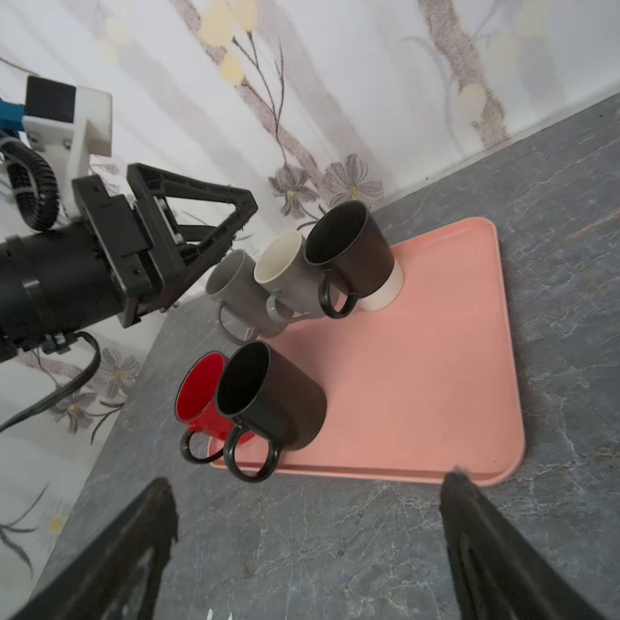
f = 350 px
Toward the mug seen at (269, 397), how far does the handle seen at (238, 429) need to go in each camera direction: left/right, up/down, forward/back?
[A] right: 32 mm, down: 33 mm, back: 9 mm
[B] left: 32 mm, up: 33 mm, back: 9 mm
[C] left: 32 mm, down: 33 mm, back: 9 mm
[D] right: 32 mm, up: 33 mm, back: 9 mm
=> D
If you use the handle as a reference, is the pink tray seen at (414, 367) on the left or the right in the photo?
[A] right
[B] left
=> A
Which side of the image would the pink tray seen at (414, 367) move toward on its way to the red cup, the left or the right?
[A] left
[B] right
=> A
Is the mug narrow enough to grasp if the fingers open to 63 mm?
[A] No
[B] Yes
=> A
